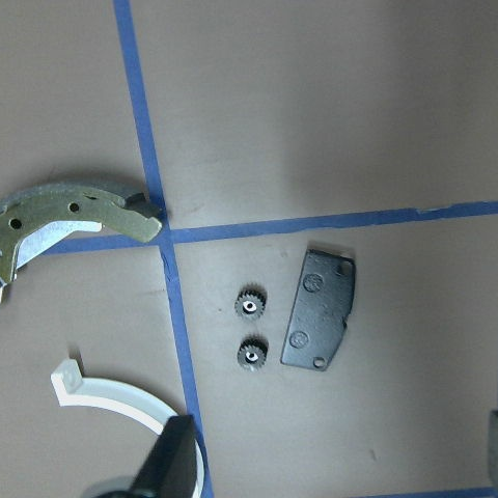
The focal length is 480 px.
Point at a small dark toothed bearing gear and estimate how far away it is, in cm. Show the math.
Location: (251, 301)
Opposite edges: (237, 299), (263, 308)
Apparent span = √((263 − 237)² + (308 − 299)²) = 28 px
Real span ≈ 2.0 cm
Depth = focal length × real span ÷ apparent span = 480 × 2.0 ÷ 28 = 34.3 cm
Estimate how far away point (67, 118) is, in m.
0.316
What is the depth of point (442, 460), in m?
0.389
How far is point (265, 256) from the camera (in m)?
0.342
